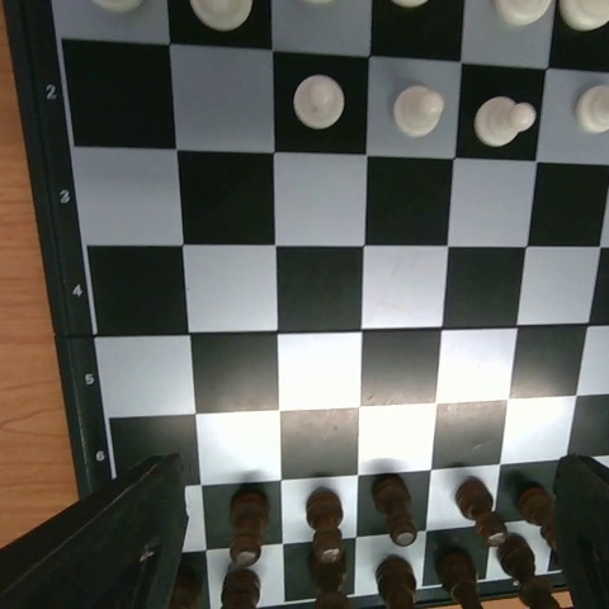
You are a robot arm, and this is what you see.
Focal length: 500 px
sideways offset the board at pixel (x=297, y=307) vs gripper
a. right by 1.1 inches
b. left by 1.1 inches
b. left by 1.1 inches
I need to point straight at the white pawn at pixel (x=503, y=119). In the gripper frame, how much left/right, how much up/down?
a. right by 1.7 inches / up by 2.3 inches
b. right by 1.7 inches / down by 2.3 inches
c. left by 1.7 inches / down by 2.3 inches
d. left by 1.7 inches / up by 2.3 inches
a. right by 1.7 inches / up by 2.3 inches
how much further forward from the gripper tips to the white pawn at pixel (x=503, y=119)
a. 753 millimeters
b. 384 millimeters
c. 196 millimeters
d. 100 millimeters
d. 100 millimeters
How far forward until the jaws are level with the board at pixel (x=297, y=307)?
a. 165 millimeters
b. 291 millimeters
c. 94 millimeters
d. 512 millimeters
c. 94 millimeters
